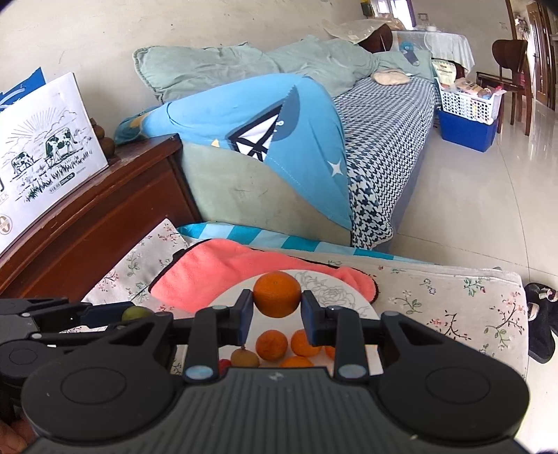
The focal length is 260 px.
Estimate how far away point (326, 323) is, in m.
0.096
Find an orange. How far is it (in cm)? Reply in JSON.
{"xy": [301, 347], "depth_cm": 22.0}
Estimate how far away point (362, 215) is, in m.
0.444
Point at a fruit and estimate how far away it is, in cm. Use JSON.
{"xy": [278, 292], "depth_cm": 13.7}
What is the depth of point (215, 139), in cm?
38.3
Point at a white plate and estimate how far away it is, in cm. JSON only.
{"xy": [330, 290], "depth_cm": 27.7}
